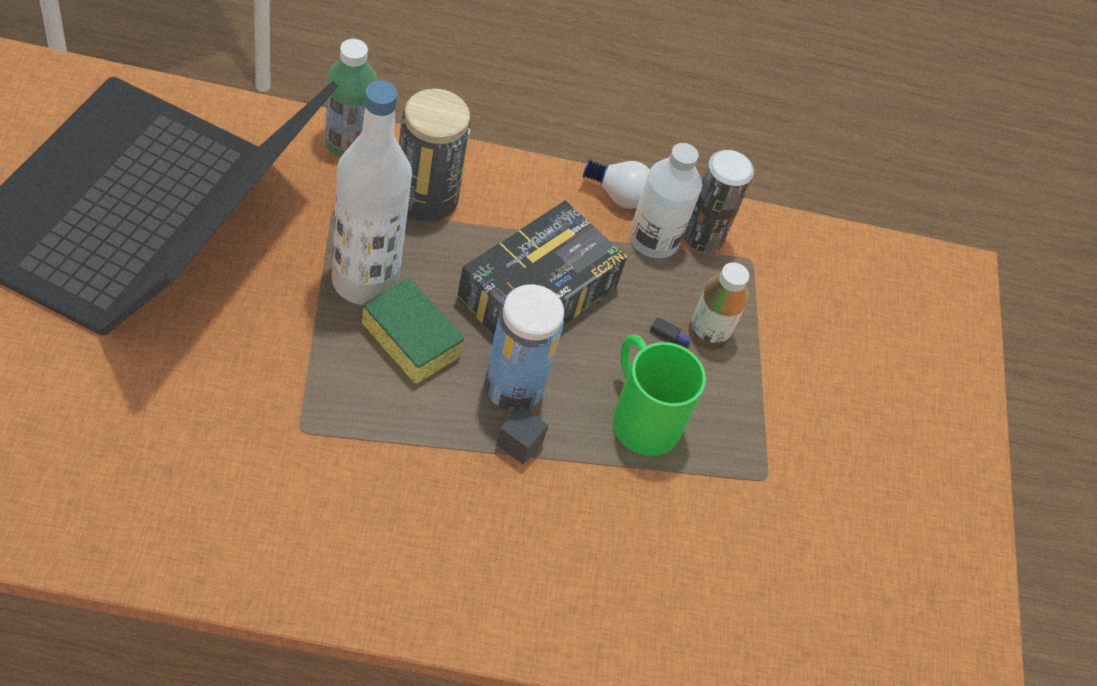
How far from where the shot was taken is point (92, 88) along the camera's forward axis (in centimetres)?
165.6

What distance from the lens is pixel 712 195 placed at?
1581mm

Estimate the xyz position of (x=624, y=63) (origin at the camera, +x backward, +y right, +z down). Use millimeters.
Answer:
(-2894, 159, -587)

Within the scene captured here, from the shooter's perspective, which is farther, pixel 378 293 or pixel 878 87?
pixel 878 87

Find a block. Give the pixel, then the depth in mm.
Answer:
(522, 435), 1441 mm

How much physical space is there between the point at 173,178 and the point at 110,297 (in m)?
0.178

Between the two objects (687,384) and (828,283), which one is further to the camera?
(828,283)

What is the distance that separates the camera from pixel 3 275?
1.478m

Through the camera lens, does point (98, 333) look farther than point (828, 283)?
No

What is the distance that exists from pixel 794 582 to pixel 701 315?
0.314m

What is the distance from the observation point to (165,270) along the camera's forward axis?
1.362 meters

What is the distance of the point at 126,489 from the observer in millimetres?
1377

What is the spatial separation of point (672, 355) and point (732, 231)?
0.946 ft

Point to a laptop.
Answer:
(124,201)

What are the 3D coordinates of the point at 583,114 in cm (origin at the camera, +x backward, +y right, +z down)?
(-279.3, 7.0, -46.3)

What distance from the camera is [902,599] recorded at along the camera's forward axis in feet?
4.755

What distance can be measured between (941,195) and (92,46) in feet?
5.651

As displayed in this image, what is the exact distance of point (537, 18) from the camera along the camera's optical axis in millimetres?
2927

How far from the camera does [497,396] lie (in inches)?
58.25
